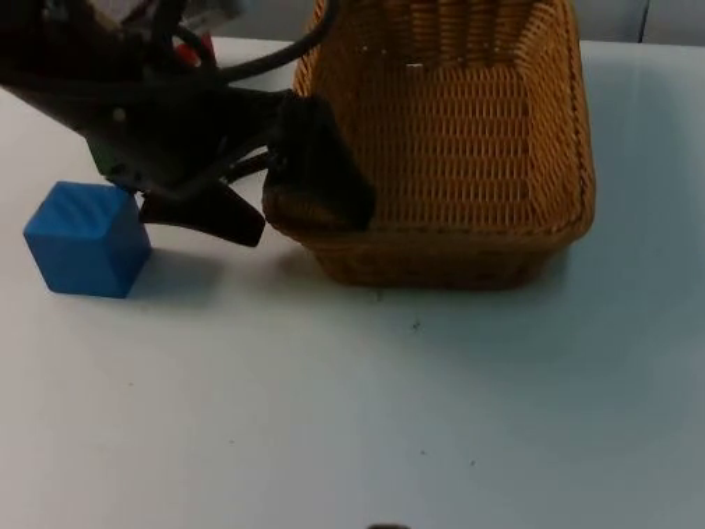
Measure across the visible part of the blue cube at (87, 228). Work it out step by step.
Actual span ≈ 6.7 cm
Edge pixels: (83, 293), (91, 185)
Apparent span = sqrt((91 - 83)^2 + (293 - 185)^2) = 108 px
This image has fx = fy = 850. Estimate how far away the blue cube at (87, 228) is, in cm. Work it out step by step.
Distance = focal length * actual span / apparent span = 850 * 6.7 / 108 = 52.7 cm
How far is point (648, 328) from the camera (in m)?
0.520
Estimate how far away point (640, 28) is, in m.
0.762
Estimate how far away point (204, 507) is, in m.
0.440
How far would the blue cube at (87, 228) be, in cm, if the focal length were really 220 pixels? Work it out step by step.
Distance = focal length * actual span / apparent span = 220 * 6.7 / 108 = 13.6 cm
